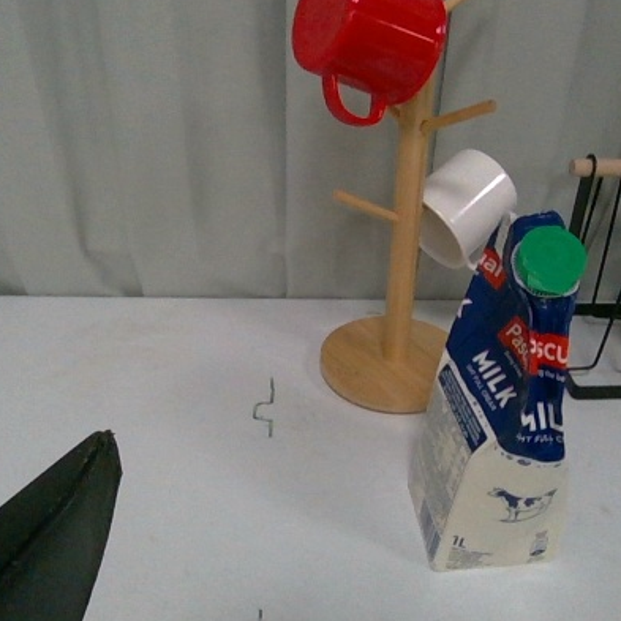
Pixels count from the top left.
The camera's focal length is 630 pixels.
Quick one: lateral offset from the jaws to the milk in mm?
Right: 93 mm.
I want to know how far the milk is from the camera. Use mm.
~322 mm.
